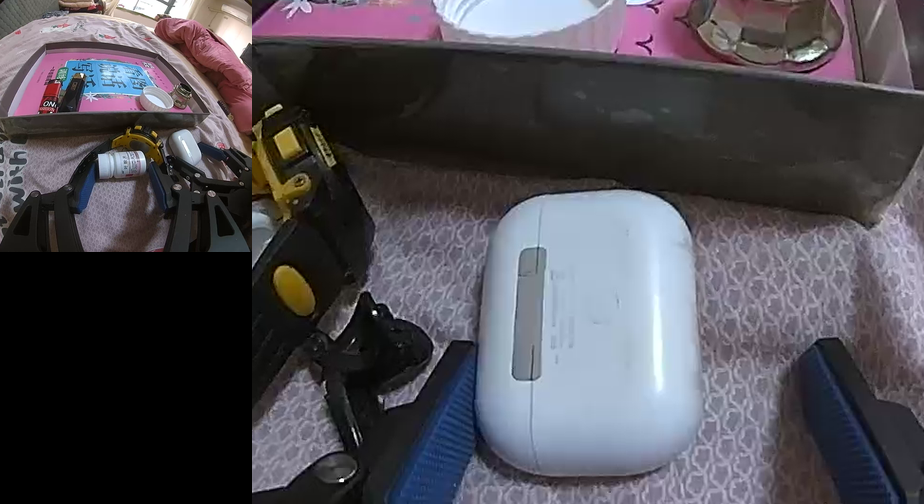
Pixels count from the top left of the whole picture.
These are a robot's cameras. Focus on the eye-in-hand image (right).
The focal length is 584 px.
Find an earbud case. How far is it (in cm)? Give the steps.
Pixel: (587, 329)
Edge pixels: (475, 337), (698, 331)
Size in pixels = √((698 − 475)² + (337 − 331)²) = 223 px
True size ≈ 4.2 cm
Distance from the camera = focal length × true size / size in pixels = 584 × 4.2 / 223 = 11.0 cm
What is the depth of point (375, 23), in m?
0.16
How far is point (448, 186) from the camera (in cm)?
13.5
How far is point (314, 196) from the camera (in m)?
0.11
